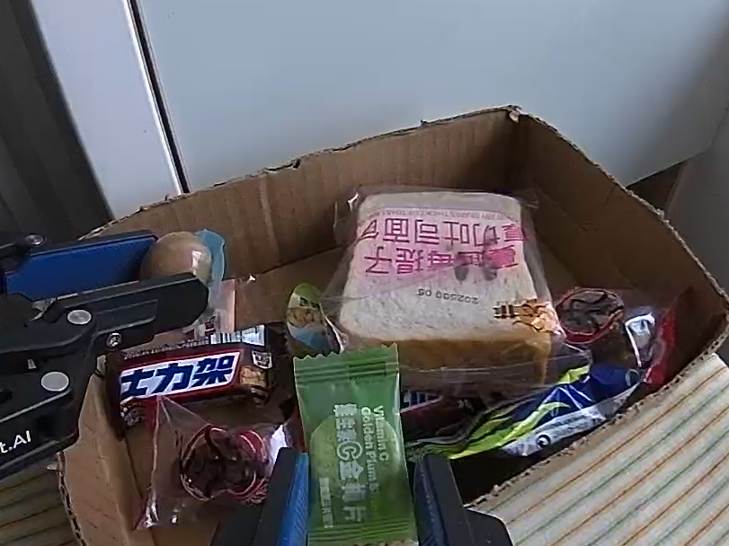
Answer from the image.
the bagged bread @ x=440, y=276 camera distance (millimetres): 217
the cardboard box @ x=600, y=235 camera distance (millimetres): 255
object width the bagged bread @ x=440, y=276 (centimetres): 8.5
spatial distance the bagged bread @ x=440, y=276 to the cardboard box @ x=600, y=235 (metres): 0.100
